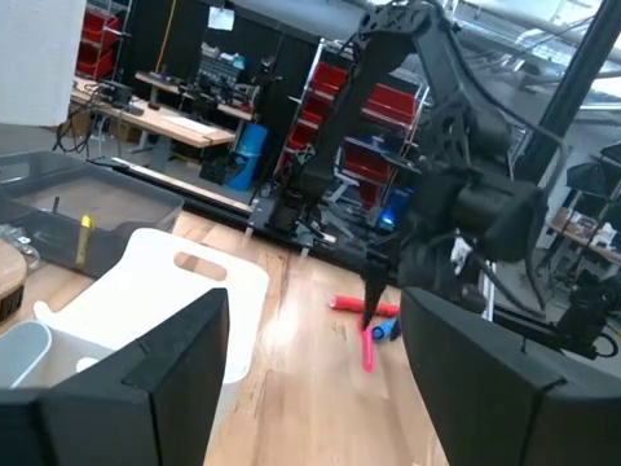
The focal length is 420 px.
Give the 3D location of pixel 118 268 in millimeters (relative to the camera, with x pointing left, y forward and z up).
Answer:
(171, 361, -32)

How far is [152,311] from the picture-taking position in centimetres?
32.9

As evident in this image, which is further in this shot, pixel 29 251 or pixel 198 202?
pixel 198 202

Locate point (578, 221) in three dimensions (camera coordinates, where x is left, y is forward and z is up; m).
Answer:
(-2.846, 4.645, 0.116)

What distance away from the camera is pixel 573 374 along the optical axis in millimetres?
65

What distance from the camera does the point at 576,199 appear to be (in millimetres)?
4668

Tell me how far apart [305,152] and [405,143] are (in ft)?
13.39

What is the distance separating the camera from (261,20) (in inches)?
184.85

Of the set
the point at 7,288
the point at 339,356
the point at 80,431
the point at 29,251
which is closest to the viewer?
the point at 80,431

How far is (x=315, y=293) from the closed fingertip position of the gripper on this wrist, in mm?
526

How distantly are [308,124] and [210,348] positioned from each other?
15.742 ft

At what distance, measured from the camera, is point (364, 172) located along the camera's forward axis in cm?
448.0

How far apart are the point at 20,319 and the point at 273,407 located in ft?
0.76

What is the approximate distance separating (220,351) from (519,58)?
5.51 m

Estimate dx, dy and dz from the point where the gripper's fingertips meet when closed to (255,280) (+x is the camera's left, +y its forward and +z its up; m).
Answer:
(0.056, 0.293, -0.026)

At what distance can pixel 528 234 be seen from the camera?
0.41 m

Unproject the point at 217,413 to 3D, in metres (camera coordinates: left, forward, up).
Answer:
(0.060, 0.264, -0.116)

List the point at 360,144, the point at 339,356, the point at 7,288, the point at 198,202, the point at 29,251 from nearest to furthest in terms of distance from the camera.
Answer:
1. the point at 7,288
2. the point at 29,251
3. the point at 339,356
4. the point at 198,202
5. the point at 360,144

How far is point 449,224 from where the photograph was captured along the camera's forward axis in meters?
0.45

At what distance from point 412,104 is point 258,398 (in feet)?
15.19

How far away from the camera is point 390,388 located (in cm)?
46.7

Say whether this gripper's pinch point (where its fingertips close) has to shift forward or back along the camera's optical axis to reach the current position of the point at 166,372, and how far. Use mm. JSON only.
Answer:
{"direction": "back", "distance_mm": 48}

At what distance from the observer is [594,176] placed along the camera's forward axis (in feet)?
15.10

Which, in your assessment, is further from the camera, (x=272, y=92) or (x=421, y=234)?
(x=272, y=92)

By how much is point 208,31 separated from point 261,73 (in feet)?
2.58

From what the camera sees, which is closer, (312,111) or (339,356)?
(339,356)

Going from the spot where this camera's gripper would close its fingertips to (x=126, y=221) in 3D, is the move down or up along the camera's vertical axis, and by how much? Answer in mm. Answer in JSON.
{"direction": "up", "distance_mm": 36}
